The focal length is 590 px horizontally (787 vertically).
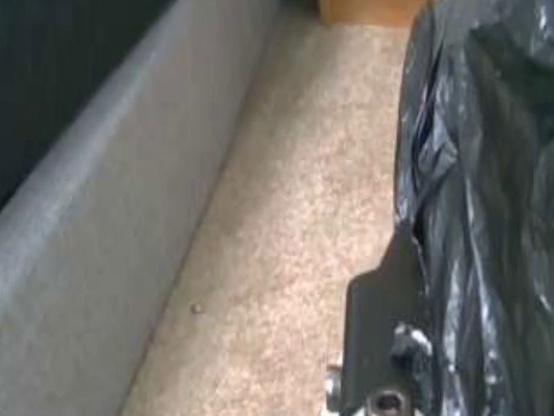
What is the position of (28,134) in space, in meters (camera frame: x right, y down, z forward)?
(-0.182, -0.040, 0.467)

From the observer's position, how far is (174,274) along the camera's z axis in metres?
0.629

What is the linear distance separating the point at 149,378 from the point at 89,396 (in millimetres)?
69

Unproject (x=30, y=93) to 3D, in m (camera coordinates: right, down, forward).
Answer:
(-0.178, -0.062, 0.462)

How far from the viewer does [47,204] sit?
1.544ft

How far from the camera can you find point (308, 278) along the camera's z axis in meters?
0.585

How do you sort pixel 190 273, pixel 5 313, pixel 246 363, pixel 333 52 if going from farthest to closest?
pixel 333 52 → pixel 190 273 → pixel 246 363 → pixel 5 313

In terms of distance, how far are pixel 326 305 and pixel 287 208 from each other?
0.128 m

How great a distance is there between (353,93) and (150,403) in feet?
1.285

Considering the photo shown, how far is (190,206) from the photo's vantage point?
25.68 inches

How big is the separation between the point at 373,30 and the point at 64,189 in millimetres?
501

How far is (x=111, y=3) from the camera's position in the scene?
1.704 feet

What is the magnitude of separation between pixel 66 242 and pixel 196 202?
7.92 inches

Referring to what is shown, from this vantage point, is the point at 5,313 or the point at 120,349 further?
the point at 120,349

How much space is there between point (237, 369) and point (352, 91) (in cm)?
34.4

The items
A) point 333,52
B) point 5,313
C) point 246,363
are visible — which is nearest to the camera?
point 5,313

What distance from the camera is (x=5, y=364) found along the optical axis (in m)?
0.431

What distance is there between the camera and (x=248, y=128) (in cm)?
76.8

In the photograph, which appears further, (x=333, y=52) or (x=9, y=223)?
(x=333, y=52)

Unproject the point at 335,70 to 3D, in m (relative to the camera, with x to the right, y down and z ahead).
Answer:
(0.083, -0.139, 0.802)

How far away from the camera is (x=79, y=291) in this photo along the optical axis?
1.615 ft

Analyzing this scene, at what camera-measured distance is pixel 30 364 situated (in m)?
0.449
